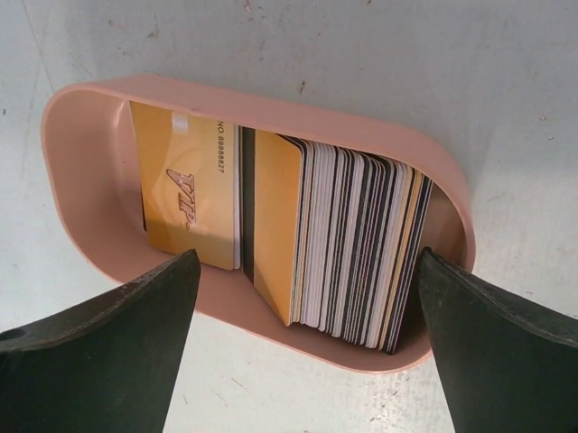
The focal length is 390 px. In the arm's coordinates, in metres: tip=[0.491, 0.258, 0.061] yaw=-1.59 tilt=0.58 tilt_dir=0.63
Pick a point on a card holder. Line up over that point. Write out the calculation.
Card holder: pixel (88, 135)
Going straight down, the gripper lands at: (313, 252)
Error right in the image ≈ -0.124 m
Error up in the image ≈ 0.033 m
Image right, in the arm's axes = (cos(yaw), sin(yaw)) = (cos(-1.59), sin(-1.59)) = (-0.019, -1.000)
Image up, in the arm's axes = (-sin(yaw), cos(yaw)) = (1.000, -0.019)
Move = error right * image right + error up * image up = -0.124 * (-0.019, -1.000) + 0.033 * (1.000, -0.019) = (0.035, 0.123) m
New position = tip + move = (0.491, 0.258) + (0.035, 0.123) = (0.526, 0.381) m
Distance to move = sqrt(0.035^2 + 0.123^2) = 0.128 m
Lined up before moving (within 0.02 m)? 0.128 >= 0.02, so no
